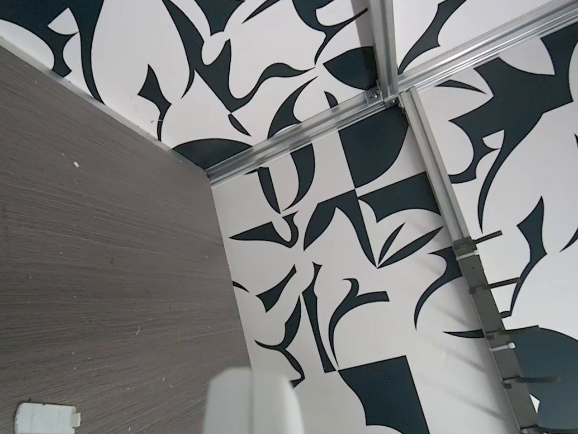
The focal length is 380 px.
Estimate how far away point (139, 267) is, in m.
0.53
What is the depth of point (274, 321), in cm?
83.0
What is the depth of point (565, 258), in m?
0.64
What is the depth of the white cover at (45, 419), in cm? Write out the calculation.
True size ≈ 5.9 cm
Endpoints: (14, 419), (80, 419)
Size in pixels = 80 − 14 = 66 px
Distance from the camera = focal length × true size / size in pixels = 380 × 5.9 / 66 = 34.0 cm
